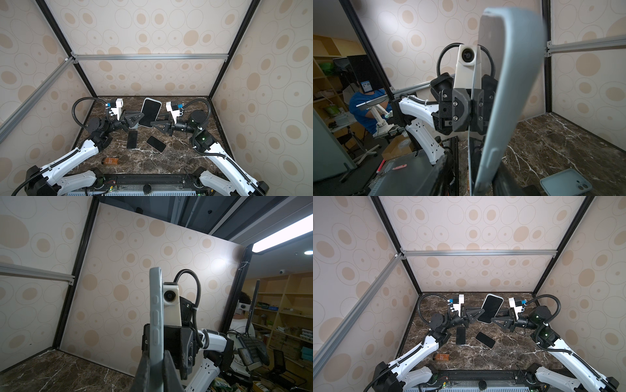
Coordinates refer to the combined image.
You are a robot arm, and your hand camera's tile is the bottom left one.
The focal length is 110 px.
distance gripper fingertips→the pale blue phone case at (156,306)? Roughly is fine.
4 cm

